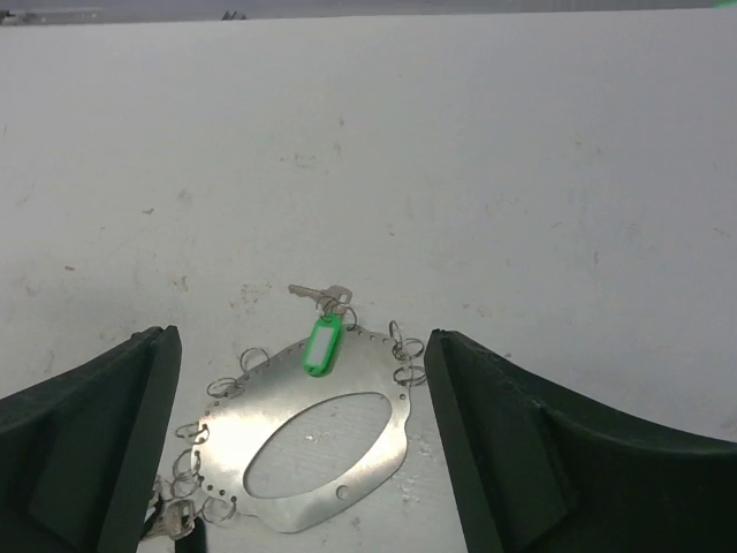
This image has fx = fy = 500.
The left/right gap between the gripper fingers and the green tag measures 0.5in right.
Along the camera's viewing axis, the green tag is 14.9in out.
